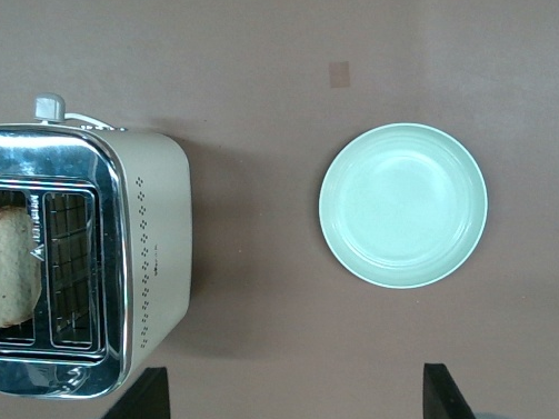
Query: Does the pale green plate near column 405, row 206 surpass 50 centimetres in width?
A) Yes
B) No
Result: B) No
Query: Say the depth of the toaster near column 149, row 241.
A) 28.4 centimetres
B) 41.1 centimetres
Result: B) 41.1 centimetres
